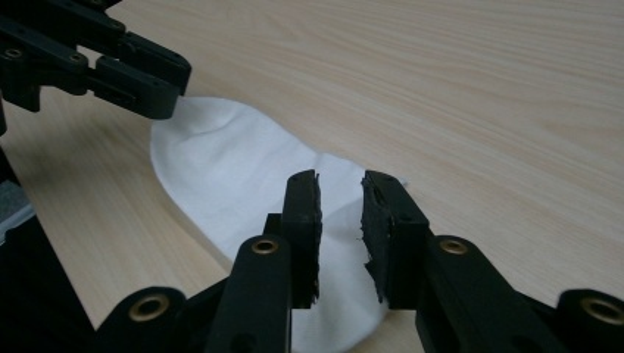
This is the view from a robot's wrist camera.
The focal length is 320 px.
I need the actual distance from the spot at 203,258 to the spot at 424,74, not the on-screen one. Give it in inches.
7.5 inches
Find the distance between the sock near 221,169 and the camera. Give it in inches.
8.1 inches
